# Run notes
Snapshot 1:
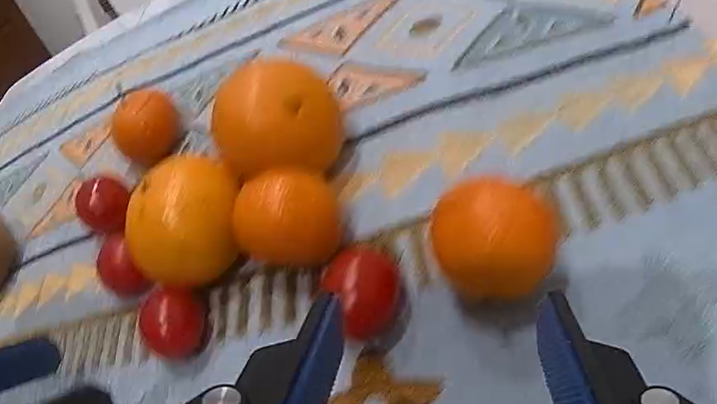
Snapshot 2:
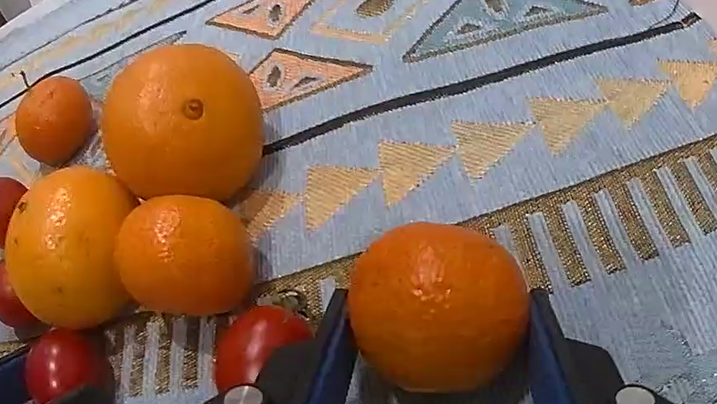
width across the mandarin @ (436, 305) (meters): 0.038
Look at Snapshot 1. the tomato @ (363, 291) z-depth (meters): 0.158
